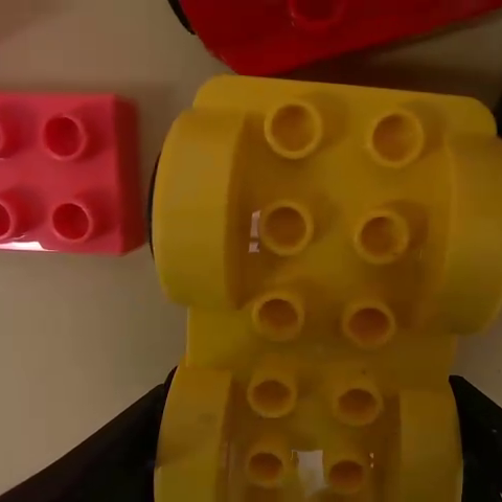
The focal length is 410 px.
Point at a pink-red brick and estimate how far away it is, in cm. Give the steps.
Position in the image: (51, 173)
Endpoints: (52, 93), (52, 251)
Size in pixels = 251 - 93 = 158 px
True size ~ 3.1 cm
Distance from the camera = focal length * true size / size in pixels = 410 * 3.1 / 158 = 8.0 cm
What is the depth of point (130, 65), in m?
0.086
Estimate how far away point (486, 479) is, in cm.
6.8
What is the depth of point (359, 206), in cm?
6.5
